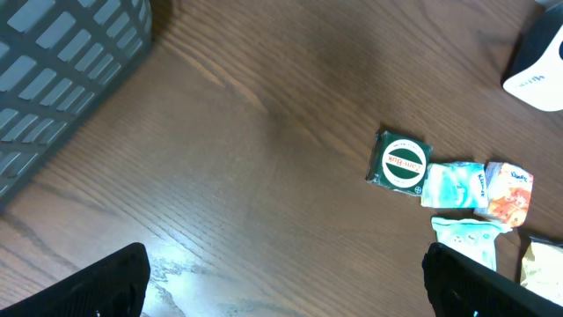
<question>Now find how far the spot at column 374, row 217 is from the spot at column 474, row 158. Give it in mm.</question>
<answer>162</answer>
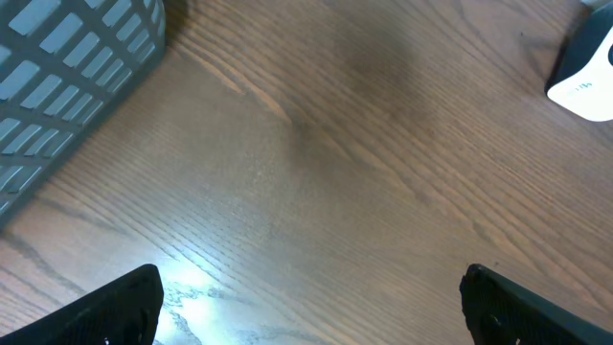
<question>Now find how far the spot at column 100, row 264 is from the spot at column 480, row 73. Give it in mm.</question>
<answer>473</answer>
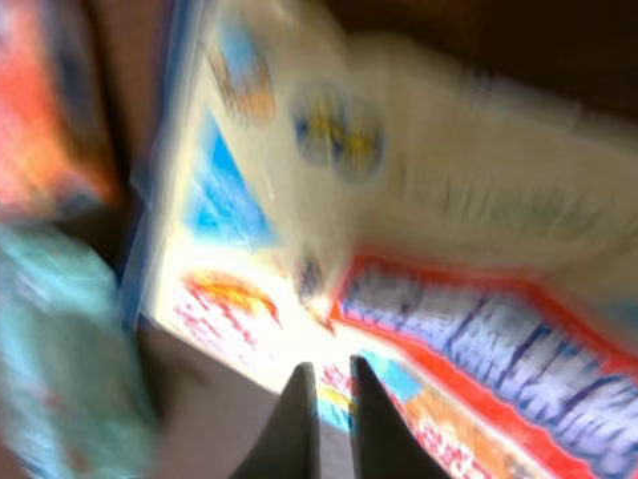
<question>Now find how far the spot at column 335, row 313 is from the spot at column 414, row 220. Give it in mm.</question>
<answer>44</answer>
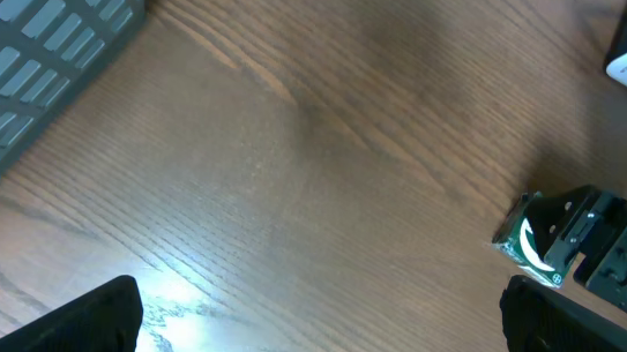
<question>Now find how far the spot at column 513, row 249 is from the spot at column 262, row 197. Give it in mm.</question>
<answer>229</answer>
